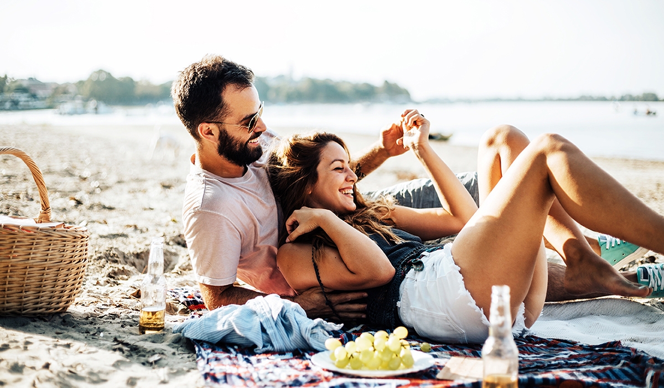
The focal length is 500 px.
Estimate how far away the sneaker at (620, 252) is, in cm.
355.9
